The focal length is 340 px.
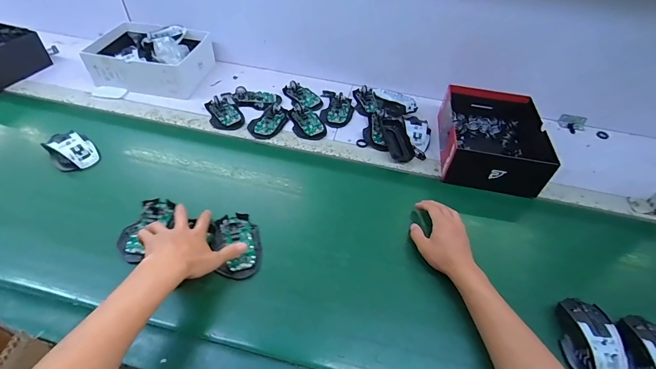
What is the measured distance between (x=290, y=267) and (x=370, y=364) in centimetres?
18.0

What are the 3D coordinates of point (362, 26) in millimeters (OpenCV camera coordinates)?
(103, -475, 1015)

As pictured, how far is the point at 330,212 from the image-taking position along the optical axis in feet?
1.989

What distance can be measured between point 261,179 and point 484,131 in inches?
20.08

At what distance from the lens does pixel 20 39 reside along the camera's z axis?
81.2 cm

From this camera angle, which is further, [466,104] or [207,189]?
[466,104]

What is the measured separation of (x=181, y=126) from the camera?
2.458 ft

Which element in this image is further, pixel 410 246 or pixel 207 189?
pixel 207 189

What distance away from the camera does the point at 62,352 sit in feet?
0.989

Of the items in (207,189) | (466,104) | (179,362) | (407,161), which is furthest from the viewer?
(466,104)

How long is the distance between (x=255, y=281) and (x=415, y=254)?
0.843ft

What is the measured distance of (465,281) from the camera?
48.6cm

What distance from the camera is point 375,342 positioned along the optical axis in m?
0.465

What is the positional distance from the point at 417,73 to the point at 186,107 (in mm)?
672

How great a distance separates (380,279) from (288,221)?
0.185 metres

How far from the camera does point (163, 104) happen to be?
2.598 ft

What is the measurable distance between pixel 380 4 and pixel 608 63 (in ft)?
1.908

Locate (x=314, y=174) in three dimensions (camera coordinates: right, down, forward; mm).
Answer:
(-26, -20, 662)

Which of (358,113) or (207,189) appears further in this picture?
(358,113)

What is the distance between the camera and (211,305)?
1.593ft

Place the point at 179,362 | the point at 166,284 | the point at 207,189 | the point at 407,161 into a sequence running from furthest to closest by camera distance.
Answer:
the point at 407,161 → the point at 207,189 → the point at 179,362 → the point at 166,284

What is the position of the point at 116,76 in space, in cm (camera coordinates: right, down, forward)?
(-50.0, -25.7, 79.8)

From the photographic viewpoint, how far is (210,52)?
88.9 centimetres
